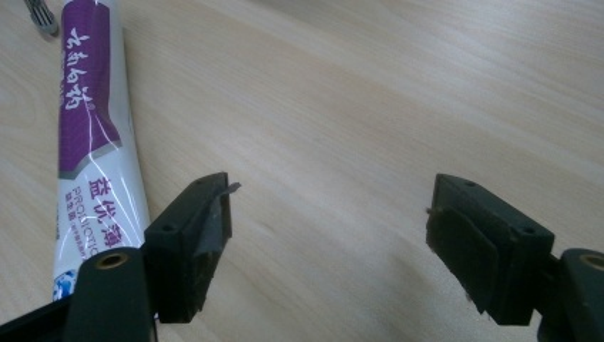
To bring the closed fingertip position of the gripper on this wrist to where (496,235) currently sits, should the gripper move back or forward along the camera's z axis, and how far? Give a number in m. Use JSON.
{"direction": "back", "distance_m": 0.045}

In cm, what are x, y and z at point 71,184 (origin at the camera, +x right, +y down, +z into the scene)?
(-9.5, 0.6, 12.7)

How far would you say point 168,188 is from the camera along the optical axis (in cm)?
14.8

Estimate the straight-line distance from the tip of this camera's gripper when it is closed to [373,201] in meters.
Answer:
0.034

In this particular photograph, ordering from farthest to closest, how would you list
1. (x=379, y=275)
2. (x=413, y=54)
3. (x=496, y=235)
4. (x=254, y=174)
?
(x=413, y=54), (x=254, y=174), (x=379, y=275), (x=496, y=235)

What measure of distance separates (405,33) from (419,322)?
0.515ft

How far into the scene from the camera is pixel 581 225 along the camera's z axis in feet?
0.407

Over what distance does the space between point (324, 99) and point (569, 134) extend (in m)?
0.117

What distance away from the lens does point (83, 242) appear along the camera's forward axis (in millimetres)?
120

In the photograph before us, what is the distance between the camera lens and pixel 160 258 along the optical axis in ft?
0.213

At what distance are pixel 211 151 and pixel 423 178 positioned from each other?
10.3 centimetres

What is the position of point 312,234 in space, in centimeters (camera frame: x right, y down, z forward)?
(0.5, 2.7, 13.2)

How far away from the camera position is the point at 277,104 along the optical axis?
0.167 m

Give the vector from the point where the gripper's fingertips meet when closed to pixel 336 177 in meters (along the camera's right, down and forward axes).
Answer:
(0.008, -0.004, 0.031)

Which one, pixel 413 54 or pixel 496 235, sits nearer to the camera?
pixel 496 235

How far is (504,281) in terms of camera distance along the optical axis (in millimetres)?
65

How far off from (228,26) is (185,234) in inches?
6.90

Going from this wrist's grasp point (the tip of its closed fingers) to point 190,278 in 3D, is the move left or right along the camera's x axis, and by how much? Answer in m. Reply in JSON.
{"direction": "left", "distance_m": 0.033}

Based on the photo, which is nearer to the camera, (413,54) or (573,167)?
(573,167)

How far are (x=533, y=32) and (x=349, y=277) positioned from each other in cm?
17.6

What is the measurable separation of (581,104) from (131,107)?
23.5 centimetres

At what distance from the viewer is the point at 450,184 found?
0.085 m

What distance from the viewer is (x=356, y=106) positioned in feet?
0.532

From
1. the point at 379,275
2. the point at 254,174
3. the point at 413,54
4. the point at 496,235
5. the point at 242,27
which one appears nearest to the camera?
the point at 496,235

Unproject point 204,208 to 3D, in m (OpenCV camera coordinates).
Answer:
(-0.024, 0.009, 0.076)

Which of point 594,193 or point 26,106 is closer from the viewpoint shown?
point 594,193

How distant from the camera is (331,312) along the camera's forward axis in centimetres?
11.7
